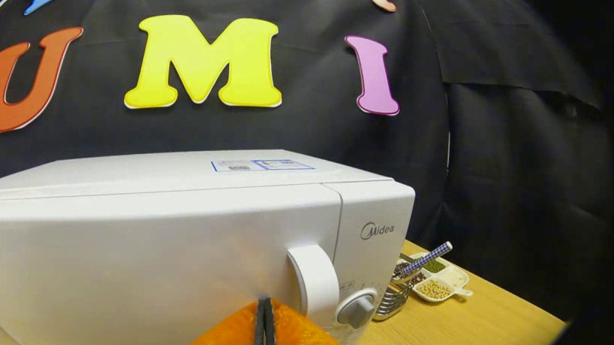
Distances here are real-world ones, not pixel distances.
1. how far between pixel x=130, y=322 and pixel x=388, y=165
Best guess: 702 millimetres.
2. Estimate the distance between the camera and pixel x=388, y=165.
Somewhere near 683 millimetres.
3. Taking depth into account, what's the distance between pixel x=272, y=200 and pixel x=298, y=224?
I get 20 millimetres.
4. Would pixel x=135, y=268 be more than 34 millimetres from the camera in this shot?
Yes.
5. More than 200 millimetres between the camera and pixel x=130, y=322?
No.
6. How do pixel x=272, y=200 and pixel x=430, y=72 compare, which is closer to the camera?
Pixel x=272, y=200, by the look of it.
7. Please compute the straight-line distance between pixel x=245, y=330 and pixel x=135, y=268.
They're about 64 millimetres apart.
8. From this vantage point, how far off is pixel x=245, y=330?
Estimated at 89 millimetres.
